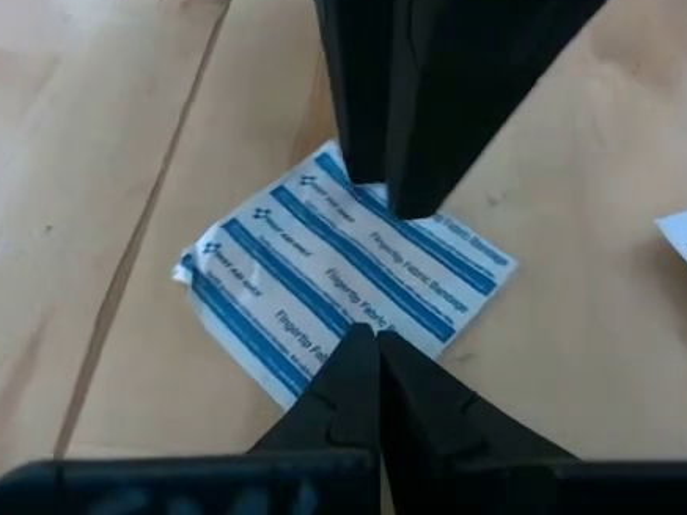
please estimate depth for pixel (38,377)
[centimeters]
about 10.3 cm
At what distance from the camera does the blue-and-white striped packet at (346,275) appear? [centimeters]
about 12.1 cm
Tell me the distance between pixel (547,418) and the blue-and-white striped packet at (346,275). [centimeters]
about 5.4 cm
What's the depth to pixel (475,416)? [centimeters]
about 6.8 cm
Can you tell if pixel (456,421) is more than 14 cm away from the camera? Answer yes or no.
no
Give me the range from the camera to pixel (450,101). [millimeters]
about 92 mm
